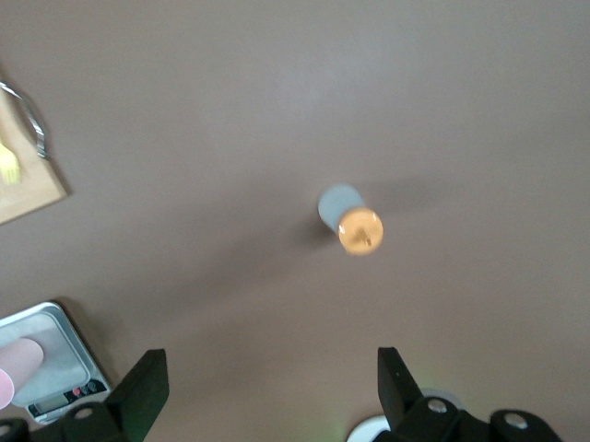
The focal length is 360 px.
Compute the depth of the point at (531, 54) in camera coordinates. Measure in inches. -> 20.6in
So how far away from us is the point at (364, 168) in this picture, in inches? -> 22.0in
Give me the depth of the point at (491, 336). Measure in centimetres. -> 63.8cm
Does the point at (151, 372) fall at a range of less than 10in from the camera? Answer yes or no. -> Yes
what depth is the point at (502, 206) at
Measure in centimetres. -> 58.0cm
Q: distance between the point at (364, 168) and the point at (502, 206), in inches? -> 9.4in
